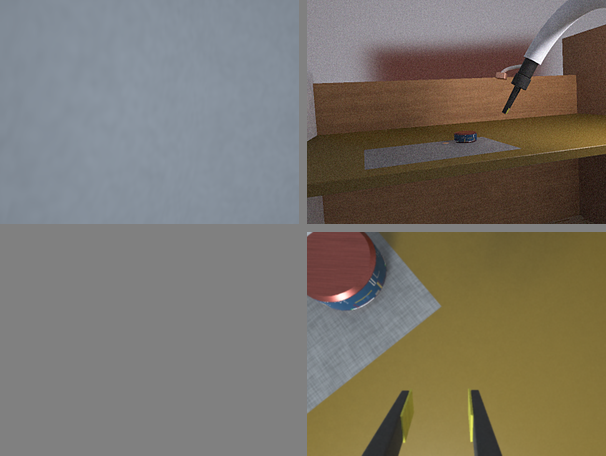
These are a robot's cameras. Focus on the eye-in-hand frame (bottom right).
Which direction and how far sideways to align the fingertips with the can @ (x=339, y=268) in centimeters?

left 10.4 centimeters

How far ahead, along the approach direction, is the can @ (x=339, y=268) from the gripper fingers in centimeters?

11.6 centimeters

